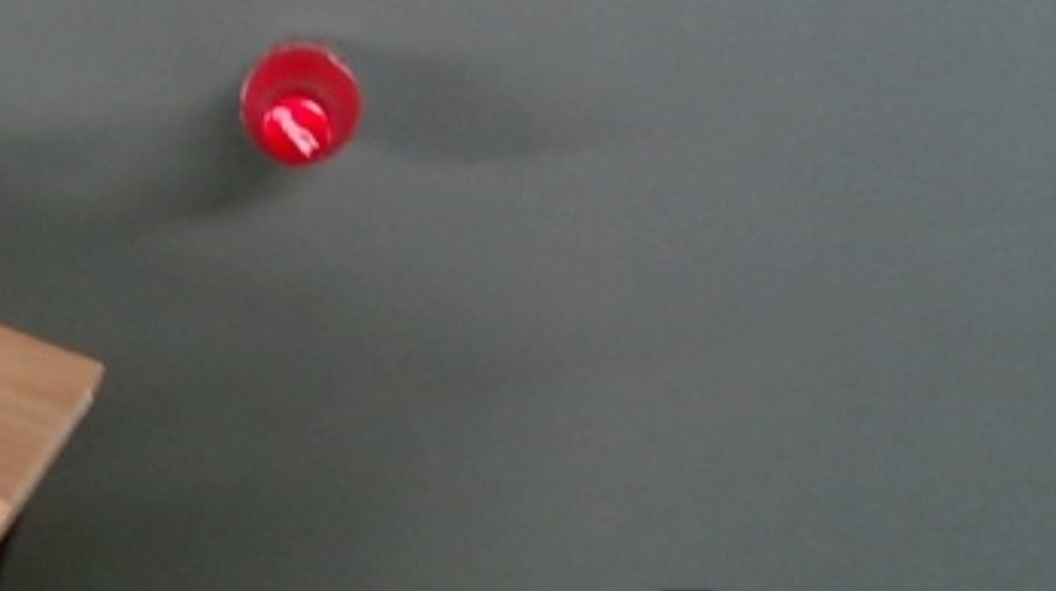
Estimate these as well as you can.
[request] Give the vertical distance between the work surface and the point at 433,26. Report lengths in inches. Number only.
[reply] 0.0
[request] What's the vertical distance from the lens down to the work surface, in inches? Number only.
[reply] 24.7
